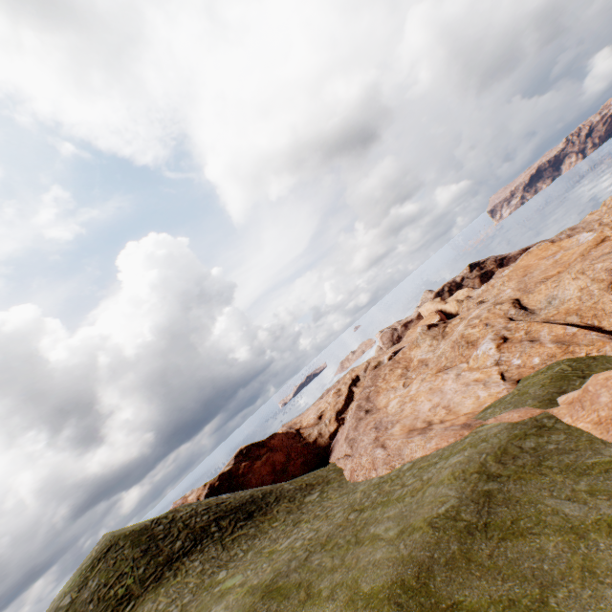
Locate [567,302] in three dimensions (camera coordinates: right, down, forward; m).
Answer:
(22.66, -0.29, 26.52)

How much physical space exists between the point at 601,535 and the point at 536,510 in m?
2.09

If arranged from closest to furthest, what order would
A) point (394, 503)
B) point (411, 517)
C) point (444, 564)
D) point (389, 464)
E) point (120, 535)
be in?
point (444, 564) < point (411, 517) < point (394, 503) < point (389, 464) < point (120, 535)

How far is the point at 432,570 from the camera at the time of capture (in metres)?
9.28

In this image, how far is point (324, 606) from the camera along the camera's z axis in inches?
411

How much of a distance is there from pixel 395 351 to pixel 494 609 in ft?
167

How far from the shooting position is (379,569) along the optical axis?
1061 centimetres

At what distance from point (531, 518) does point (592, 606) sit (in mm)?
3399

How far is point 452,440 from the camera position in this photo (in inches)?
745

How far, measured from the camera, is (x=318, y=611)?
10.4 metres

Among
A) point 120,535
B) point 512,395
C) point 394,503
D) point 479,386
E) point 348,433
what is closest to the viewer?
point 394,503

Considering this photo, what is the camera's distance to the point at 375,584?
9969 millimetres

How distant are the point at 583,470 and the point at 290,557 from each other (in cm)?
1405

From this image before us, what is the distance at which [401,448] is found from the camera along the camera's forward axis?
22.5 metres

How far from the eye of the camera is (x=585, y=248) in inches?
1267

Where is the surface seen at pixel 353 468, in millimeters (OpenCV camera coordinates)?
(4123, 14119, 26656)

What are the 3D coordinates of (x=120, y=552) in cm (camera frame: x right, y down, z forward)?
(-1461, 1944, 2416)

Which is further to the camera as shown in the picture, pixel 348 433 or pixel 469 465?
pixel 348 433

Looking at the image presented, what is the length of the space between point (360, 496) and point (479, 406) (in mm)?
10569

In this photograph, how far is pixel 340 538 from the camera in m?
15.4

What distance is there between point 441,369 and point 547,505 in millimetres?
25985

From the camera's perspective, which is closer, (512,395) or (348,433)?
(512,395)

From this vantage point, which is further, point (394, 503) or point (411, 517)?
point (394, 503)
